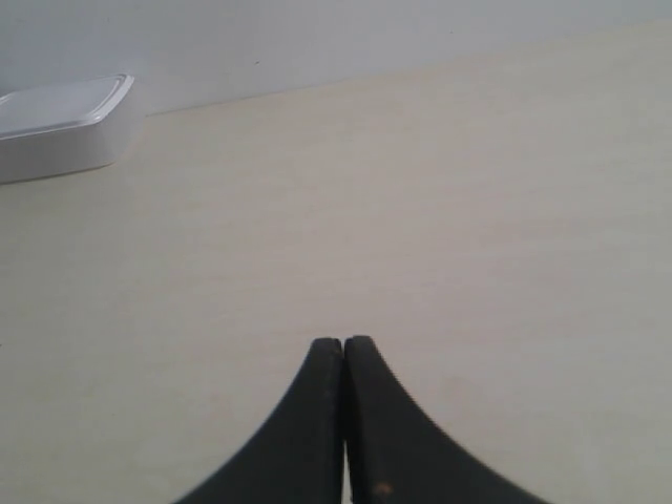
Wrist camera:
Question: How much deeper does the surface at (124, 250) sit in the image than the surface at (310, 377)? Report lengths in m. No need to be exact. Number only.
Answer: 0.36

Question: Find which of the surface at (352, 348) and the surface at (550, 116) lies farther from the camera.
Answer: surface at (550, 116)

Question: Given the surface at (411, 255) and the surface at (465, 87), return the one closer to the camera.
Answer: surface at (411, 255)

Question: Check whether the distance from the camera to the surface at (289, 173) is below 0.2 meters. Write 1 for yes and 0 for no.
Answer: 0

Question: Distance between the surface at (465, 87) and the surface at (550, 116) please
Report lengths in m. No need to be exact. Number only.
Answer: 0.11

